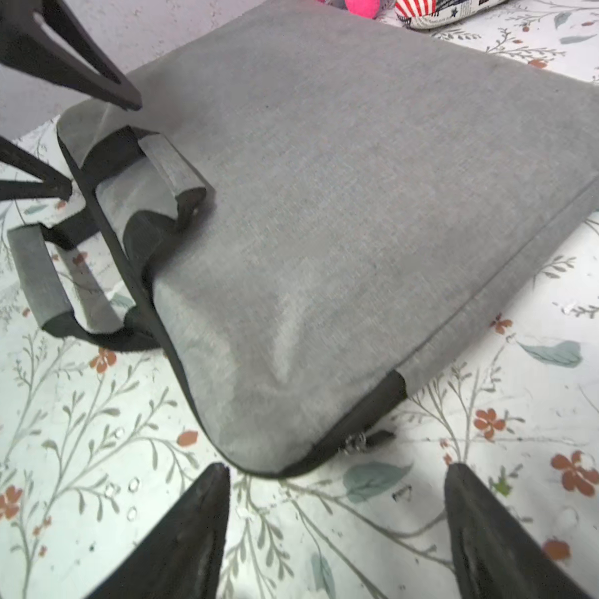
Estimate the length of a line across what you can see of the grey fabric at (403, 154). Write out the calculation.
Real span ≈ 27.8 cm
Opposite edges: (154, 302), (544, 71)
Span in the image = √((544 − 154)² + (302 − 71)²) = 453 px
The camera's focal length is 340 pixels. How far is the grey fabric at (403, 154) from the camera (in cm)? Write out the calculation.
Distance from the camera = focal length × real span ÷ span in the image = 340 × 27.8 ÷ 453 = 20.9 cm
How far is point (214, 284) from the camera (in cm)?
17.2
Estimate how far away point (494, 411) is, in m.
0.16
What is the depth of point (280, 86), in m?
0.27
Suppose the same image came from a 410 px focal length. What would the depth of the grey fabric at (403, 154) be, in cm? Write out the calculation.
Distance from the camera = focal length × real span ÷ span in the image = 410 × 27.8 ÷ 453 = 25.2 cm
